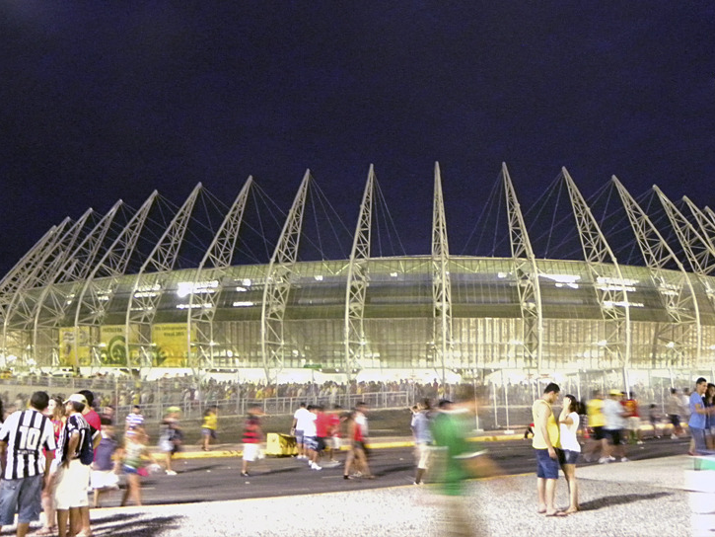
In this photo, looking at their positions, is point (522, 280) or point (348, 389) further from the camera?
point (522, 280)

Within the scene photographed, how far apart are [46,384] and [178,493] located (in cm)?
4170

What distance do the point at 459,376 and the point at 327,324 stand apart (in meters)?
13.7

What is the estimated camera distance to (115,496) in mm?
13594

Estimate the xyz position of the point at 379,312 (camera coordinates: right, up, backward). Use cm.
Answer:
(200, -404, -6673)

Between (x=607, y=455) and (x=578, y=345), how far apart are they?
5156 cm

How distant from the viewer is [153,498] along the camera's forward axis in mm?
13409

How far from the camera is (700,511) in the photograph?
4274 millimetres

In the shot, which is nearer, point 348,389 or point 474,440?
point 474,440

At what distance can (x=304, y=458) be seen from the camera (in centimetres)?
2131

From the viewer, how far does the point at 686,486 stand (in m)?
12.6

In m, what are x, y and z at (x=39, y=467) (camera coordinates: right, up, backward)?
(-3.42, -2.14, -7.88)

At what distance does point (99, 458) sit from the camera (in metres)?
10.7

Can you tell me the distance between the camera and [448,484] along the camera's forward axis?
600 cm

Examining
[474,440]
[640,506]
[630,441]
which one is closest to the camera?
[474,440]

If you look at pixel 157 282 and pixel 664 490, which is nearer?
pixel 664 490

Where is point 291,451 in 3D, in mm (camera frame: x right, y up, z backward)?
(-2052, -5690, -22616)

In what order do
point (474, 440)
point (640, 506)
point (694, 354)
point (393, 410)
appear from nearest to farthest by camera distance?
point (474, 440), point (640, 506), point (393, 410), point (694, 354)

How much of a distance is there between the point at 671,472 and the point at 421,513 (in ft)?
21.9

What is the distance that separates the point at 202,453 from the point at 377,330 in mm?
45054

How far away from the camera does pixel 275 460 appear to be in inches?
835

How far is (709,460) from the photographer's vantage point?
4304mm

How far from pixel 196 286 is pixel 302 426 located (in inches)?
2194
